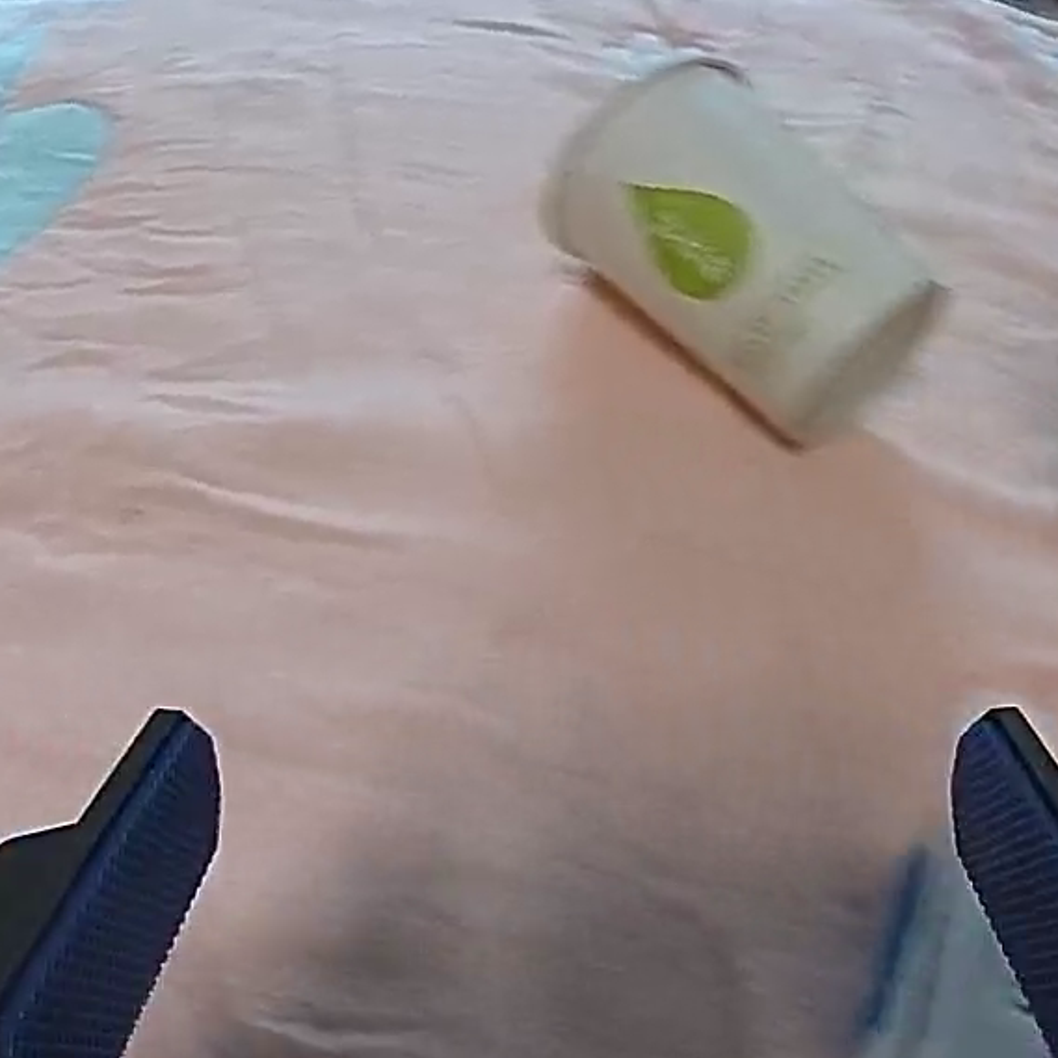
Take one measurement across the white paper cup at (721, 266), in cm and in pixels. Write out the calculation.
Real span ≈ 5.6 cm
Opposite edges: (660, 327), (825, 163)
Apparent span = √((825 - 660)² + (327 - 163)²) = 233 px
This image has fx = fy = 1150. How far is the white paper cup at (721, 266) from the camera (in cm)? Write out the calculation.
Depth = focal length · real span / apparent span = 1150 · 5.6 / 233 = 27.6 cm
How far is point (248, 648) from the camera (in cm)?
22.1
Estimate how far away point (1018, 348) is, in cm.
32.5
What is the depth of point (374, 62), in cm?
37.6
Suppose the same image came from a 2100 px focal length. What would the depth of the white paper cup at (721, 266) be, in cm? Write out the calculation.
Depth = focal length · real span / apparent span = 2100 · 5.6 / 233 = 50.5 cm
